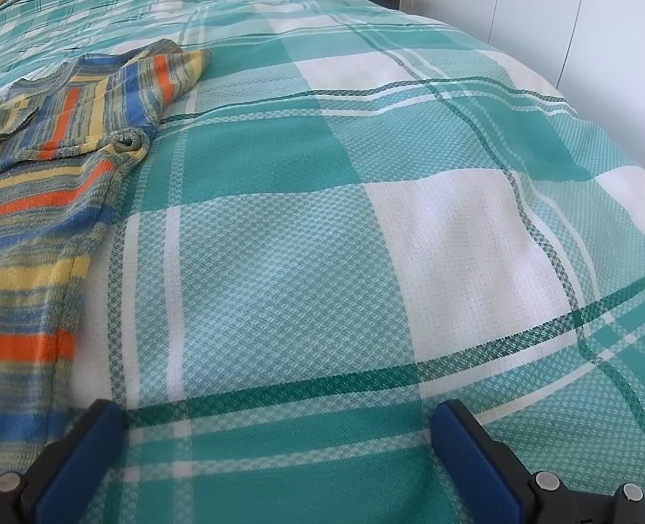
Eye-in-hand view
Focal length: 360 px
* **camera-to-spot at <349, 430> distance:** 8.2 cm.
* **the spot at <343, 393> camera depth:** 8.6 cm.
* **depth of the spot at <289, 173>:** 14.0 cm.
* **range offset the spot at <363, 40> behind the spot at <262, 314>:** 18.1 cm.
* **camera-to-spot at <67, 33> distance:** 60.0 cm.
